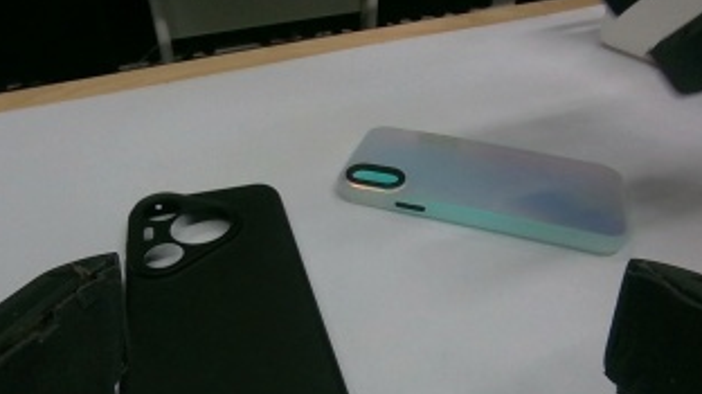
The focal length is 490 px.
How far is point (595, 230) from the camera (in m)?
0.231
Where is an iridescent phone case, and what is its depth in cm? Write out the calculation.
Position in the image: (541, 197)
Edge pixels: (352, 157), (623, 214)
Size in pixels = sqrt((623 - 352)^2 + (214 - 157)^2) = 277 px
Real size ≈ 14.2 cm
Distance from the camera = focal length * real size / size in pixels = 490 * 14.2 / 277 = 25.1 cm
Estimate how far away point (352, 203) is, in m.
0.261
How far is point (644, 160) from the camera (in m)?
0.292
